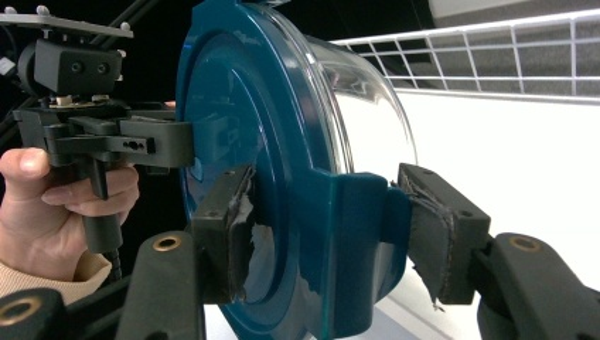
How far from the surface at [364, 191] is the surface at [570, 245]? 31.5 cm.
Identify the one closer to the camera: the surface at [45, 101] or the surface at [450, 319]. The surface at [45, 101].
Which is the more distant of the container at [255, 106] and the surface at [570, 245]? The surface at [570, 245].
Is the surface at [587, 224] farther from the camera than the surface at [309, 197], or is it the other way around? The surface at [587, 224].
